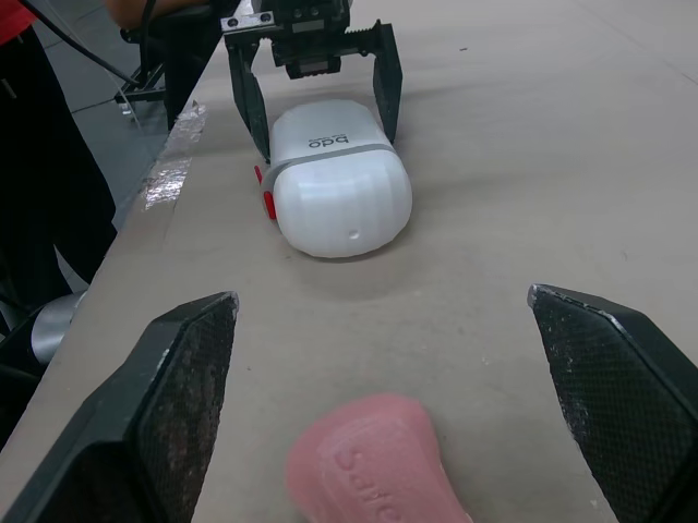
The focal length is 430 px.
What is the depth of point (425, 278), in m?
0.20
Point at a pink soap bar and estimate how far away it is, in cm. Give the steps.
Pixel: (364, 465)
Edges: (288, 458), (440, 458)
Span in pixels = 440 - 288 = 152 px
Actual span ≈ 4.5 cm
Depth = focal length × actual span / span in pixels = 430 × 4.5 / 152 = 12.7 cm
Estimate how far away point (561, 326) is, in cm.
8.6
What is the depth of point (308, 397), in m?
0.16
